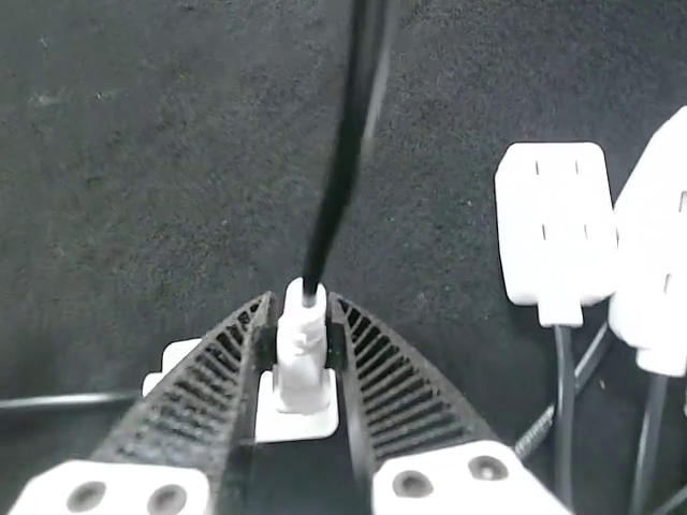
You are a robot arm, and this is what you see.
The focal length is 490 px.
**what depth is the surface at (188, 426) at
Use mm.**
86 mm.

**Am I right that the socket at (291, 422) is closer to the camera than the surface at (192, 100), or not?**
Yep.

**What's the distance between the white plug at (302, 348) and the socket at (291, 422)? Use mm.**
31 mm.

